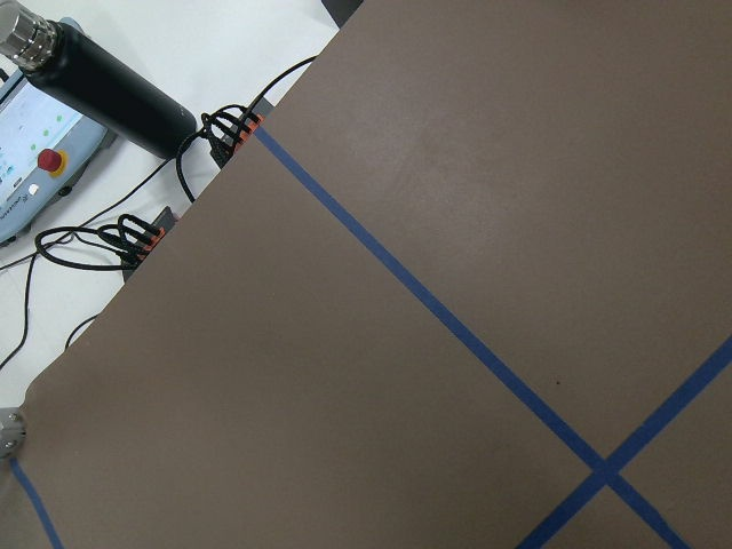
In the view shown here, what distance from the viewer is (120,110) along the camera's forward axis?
1.885ft

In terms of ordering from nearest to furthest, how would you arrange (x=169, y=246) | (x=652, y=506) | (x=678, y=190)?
(x=652, y=506) → (x=678, y=190) → (x=169, y=246)

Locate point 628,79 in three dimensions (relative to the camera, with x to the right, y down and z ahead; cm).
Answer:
(18.9, -14.0, 38.0)

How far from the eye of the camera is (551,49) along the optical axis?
16.00 inches

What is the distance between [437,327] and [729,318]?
186 millimetres

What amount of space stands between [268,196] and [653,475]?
1.185 ft

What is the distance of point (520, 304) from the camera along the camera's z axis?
0.38 meters

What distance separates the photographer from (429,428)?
14.98 inches

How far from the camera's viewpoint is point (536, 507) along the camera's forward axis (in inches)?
13.57

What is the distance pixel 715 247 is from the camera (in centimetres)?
33.8

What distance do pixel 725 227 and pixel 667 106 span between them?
0.09 metres

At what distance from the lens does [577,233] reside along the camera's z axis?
1.219 ft

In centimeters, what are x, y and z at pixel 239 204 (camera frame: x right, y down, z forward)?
(-11.6, -6.3, 48.4)

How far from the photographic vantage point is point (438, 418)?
379mm

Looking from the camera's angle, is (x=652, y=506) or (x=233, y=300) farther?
(x=233, y=300)

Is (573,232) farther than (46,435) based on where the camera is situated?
No

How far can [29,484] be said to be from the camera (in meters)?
0.51

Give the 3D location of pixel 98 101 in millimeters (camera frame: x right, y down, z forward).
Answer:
(-280, -179, 551)

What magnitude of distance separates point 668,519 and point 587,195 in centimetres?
21.4

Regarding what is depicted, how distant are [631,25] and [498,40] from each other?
9.7cm

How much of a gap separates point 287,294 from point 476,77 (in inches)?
9.27

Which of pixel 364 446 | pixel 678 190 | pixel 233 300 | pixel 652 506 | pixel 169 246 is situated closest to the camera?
pixel 652 506
